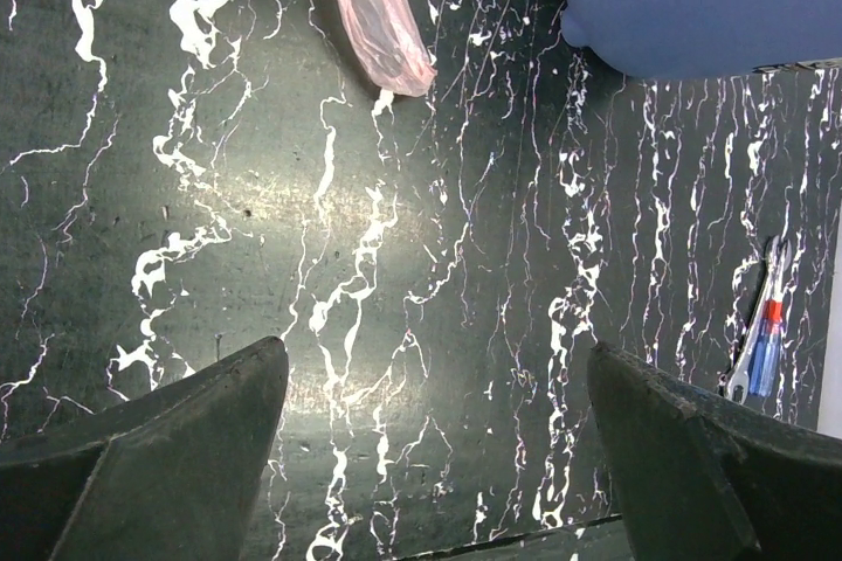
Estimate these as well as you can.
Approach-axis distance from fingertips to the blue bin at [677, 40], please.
About 30 centimeters, forward only.
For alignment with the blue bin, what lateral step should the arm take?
Looks like 18 centimeters right.
